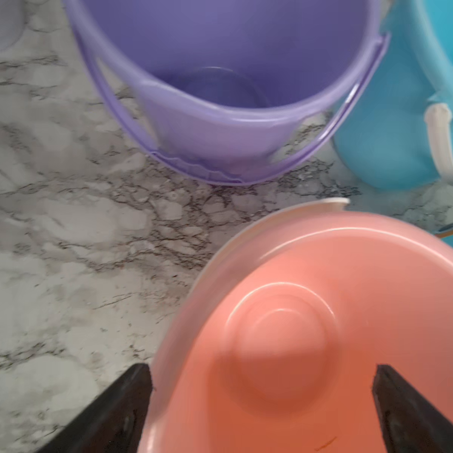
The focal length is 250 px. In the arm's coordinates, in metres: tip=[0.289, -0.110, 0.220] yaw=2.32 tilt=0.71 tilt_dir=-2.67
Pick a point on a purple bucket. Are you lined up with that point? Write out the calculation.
Purple bucket: pixel (229, 70)
Spot straight below the gripper: (217, 317)
Gap right in the picture ≈ 0.006 m
Gap up in the picture ≈ 0.292 m
Picture right, in the arm's axes = (cos(yaw), sin(yaw)) = (cos(2.32), sin(2.32)) = (-0.681, 0.732)
Picture up, in the arm's axes = (-sin(yaw), cos(yaw)) = (-0.732, -0.681)
Move = gap right · picture right + gap up · picture up = 0.006 · (-0.681, 0.732) + 0.292 · (-0.732, -0.681) = (-0.218, -0.194) m
Goal = tip + move = (0.289, -0.110) + (-0.218, -0.194) = (0.071, -0.304) m
Length of the move = √((-0.218)² + (-0.194)²) = 0.292 m
Lined up (within 0.02 m)? 0.292 ≥ 0.02, so no
